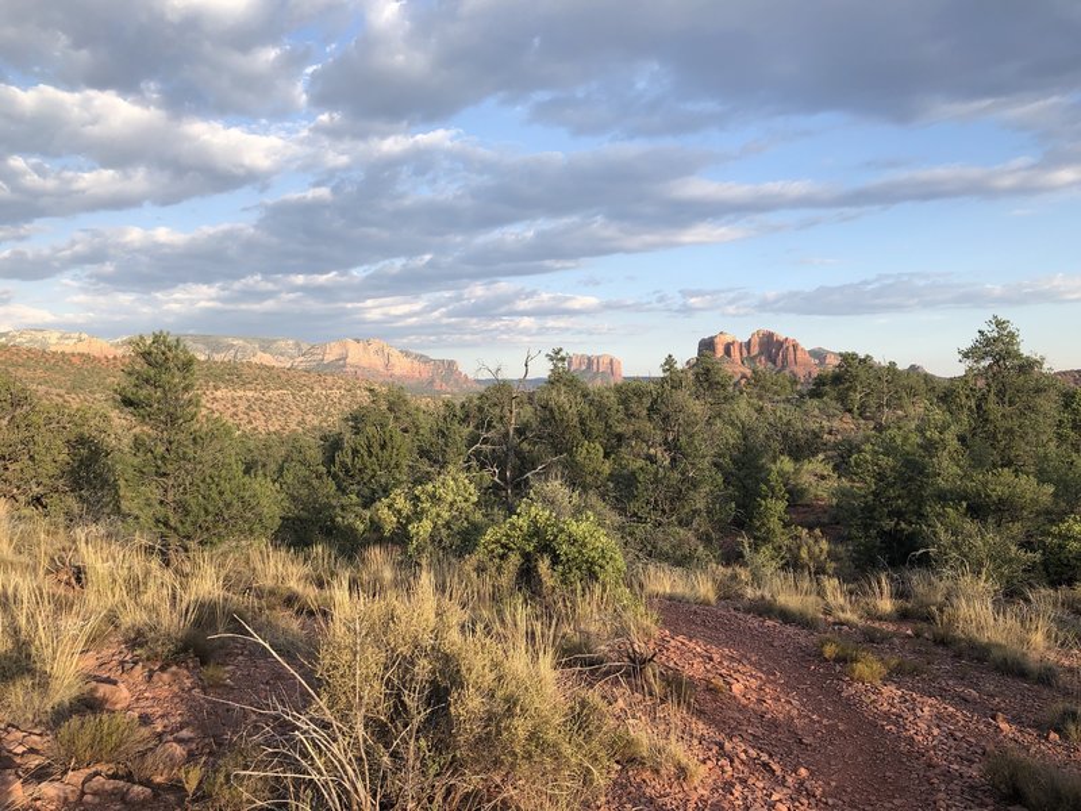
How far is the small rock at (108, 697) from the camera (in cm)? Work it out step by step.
Edge pixels: (86, 693), (131, 698)
Physical size ≈ 30.4 cm
Size in the image = sqrt((131 - 86)^2 + (698 - 693)^2) = 45 px
Focal length ≈ 620 px
Distance from the camera = focal length * physical size / size in the image = 620 * 30.4 / 45 = 418.8 cm
